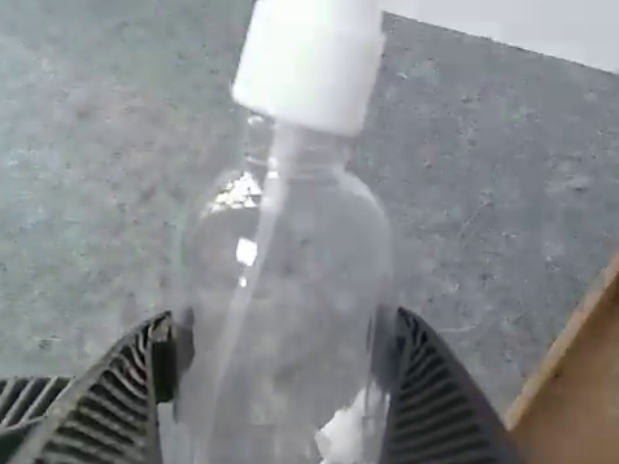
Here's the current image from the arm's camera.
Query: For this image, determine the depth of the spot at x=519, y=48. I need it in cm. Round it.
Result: 44
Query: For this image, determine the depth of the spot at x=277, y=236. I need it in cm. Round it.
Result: 10
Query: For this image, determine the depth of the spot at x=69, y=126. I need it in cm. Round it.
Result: 42
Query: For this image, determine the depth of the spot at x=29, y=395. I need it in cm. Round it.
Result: 12
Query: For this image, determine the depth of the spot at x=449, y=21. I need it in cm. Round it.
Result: 46
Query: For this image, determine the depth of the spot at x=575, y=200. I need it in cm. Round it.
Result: 35
